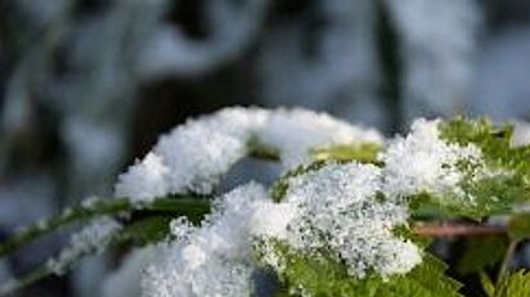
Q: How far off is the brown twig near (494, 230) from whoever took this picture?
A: The brown twig near (494, 230) appears at a camera distance of 44.0 cm.
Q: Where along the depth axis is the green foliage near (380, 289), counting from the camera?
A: The green foliage near (380, 289) lies at roughly 38.2 cm from the camera.
